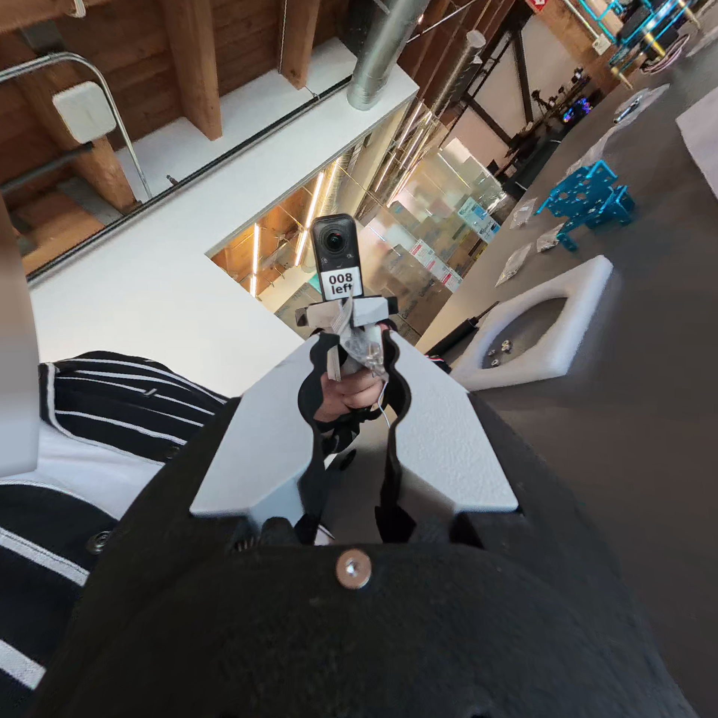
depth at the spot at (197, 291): 235.9cm
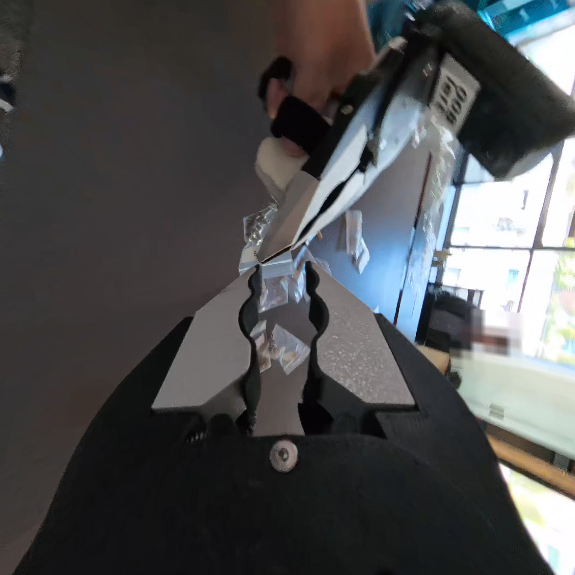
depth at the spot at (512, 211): 280.5cm
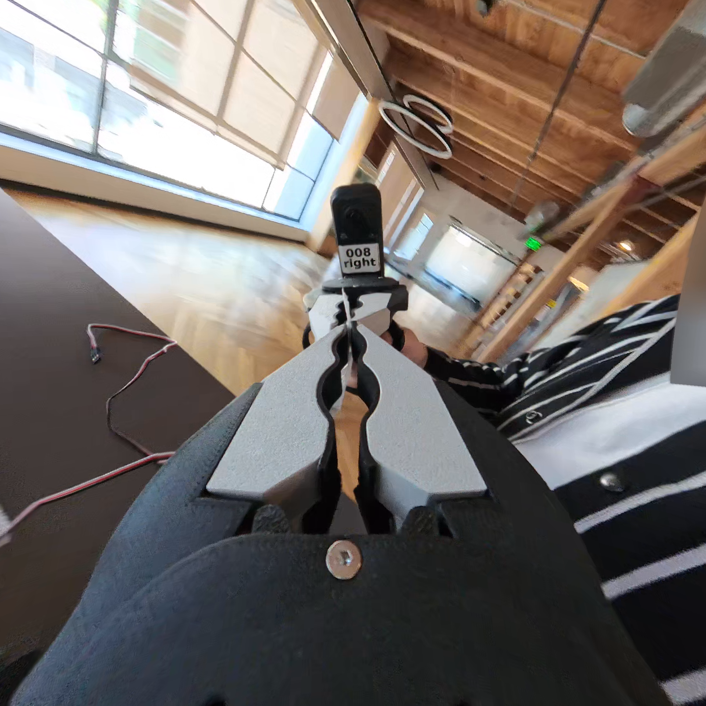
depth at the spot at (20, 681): 11.5cm
